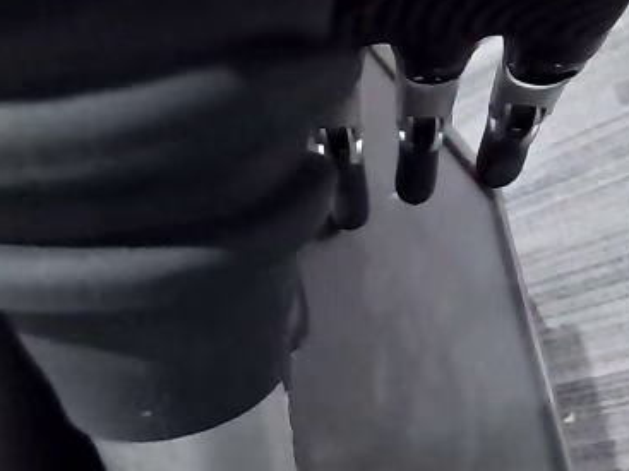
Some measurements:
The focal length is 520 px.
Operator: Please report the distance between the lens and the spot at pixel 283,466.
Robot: 7.4 centimeters
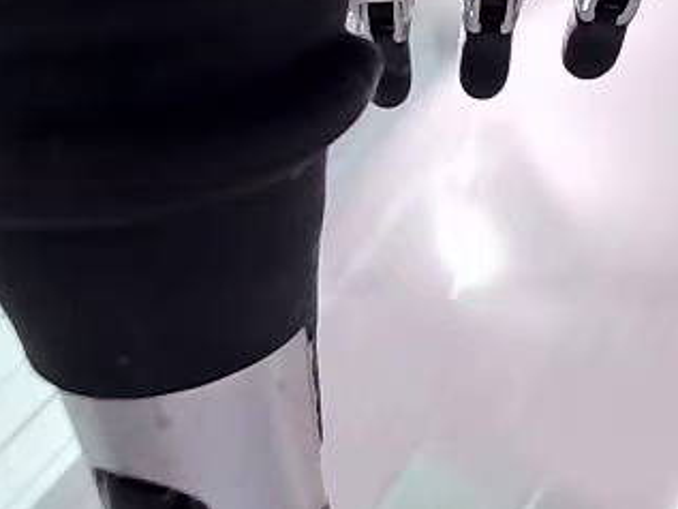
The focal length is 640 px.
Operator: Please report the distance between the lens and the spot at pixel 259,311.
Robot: 6.9 centimeters
